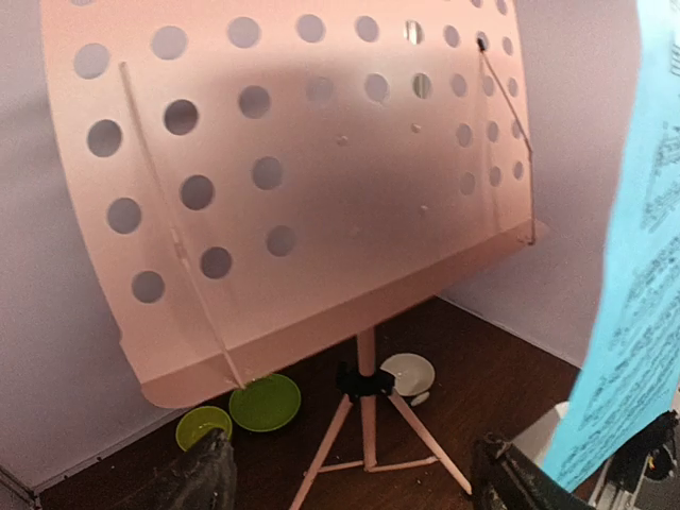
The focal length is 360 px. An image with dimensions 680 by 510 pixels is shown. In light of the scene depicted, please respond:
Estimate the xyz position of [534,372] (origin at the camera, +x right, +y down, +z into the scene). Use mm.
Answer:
(418, 239, 709)

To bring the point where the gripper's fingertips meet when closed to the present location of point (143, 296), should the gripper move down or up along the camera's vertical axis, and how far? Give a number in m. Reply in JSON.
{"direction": "up", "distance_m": 0.036}

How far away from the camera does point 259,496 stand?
1.691 feet

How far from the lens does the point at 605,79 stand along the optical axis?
49.2 cm

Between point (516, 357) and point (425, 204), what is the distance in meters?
0.639

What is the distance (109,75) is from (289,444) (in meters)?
0.642

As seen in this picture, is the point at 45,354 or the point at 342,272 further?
the point at 45,354

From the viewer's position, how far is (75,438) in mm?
522

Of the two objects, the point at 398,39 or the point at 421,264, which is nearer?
the point at 398,39

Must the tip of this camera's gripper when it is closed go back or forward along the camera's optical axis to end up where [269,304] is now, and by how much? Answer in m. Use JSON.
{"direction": "forward", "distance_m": 0.130}

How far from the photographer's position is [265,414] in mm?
666

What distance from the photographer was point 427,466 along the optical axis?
1.820 ft

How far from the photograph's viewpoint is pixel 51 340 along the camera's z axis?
0.458 metres

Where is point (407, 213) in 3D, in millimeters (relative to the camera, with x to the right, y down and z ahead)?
(44, -40, 265)

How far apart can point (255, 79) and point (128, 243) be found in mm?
114

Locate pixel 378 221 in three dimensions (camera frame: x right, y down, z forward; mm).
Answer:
(21, -32, 253)

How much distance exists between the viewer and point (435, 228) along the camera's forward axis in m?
0.286

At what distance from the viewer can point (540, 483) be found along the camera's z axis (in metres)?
0.060

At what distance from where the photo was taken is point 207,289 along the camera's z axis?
19.8 cm

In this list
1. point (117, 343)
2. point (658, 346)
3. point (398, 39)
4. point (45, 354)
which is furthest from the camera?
point (117, 343)

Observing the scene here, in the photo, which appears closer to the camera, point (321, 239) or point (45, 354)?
point (321, 239)

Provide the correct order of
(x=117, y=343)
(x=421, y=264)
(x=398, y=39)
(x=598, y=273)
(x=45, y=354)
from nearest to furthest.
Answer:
(x=398, y=39)
(x=421, y=264)
(x=45, y=354)
(x=117, y=343)
(x=598, y=273)

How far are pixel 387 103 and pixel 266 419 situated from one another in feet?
2.061

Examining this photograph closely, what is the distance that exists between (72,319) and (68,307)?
0.078 feet

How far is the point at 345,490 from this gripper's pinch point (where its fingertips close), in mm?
542

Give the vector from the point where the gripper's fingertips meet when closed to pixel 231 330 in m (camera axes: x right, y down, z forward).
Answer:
(-0.075, -0.013, 0.120)

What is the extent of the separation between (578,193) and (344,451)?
27.21 inches
